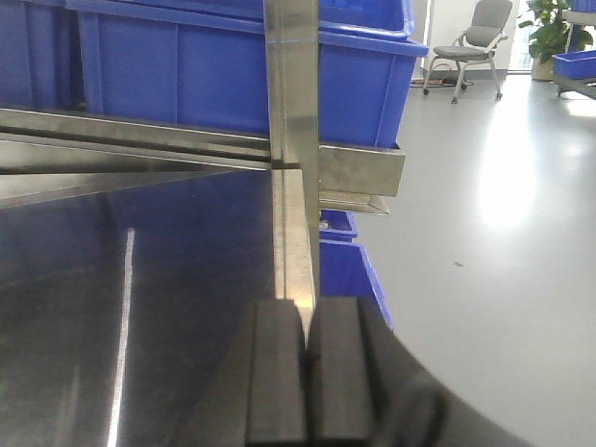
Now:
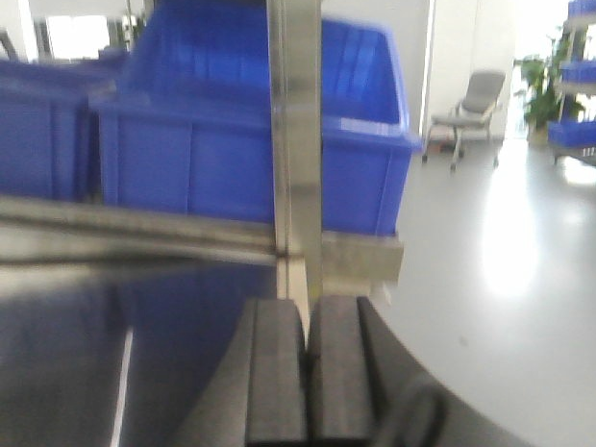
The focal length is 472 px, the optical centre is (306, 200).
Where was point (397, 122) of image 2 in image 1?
[401, 29]
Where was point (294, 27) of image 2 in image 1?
out of view
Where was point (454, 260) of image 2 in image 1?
[452, 192]
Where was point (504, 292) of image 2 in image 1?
[500, 223]
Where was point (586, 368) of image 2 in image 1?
[579, 293]
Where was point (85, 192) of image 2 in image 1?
[68, 101]
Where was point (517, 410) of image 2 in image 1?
[509, 332]
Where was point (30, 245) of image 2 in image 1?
[13, 156]
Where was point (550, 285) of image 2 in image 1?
[547, 216]
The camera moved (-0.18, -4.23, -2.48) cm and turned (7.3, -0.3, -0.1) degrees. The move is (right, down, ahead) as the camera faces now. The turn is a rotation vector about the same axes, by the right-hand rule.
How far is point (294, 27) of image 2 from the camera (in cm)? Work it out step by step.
Same point in image 1: out of view, so can't triangulate
Depth ≈ 56.6 cm
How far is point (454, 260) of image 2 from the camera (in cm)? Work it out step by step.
Same point in image 1: (452, 192)
Lens distortion: small
Without the rotation = (452, 192) rotated by (-7.3, 0.3, 0.1) degrees = (456, 253)
Parallax in y = 253 − 260 = -7 px, too small to triangulate
Depth ≈ 257.1 cm
